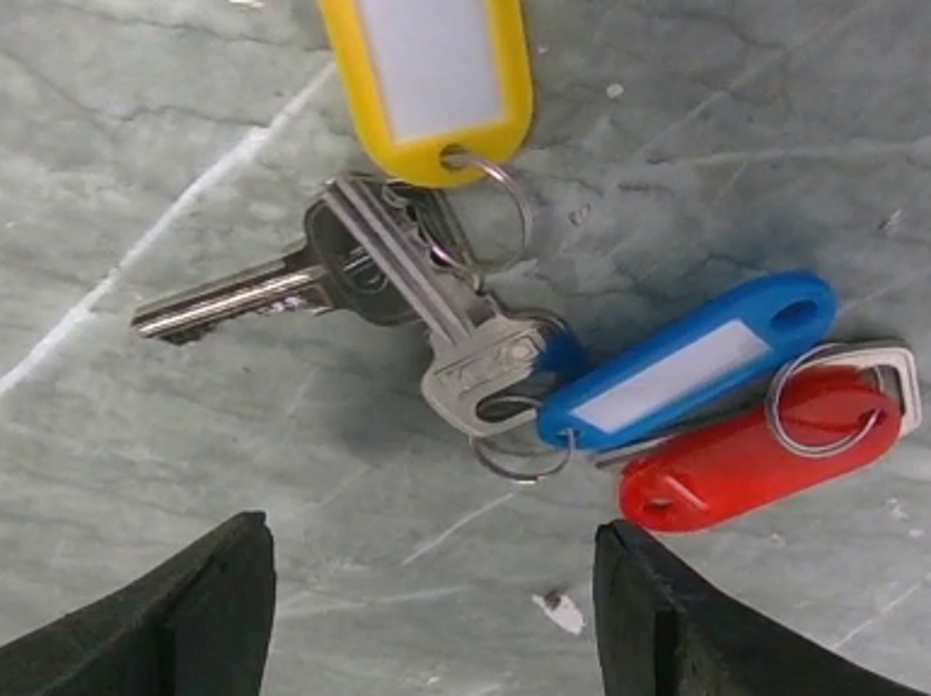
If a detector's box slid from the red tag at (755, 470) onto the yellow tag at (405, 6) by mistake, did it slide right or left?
left
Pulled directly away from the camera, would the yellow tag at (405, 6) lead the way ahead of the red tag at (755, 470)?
no
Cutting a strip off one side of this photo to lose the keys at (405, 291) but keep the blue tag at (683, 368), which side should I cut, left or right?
left
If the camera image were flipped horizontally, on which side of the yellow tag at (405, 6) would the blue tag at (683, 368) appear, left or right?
left
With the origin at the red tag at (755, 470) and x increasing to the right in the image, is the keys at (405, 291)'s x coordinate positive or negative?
negative
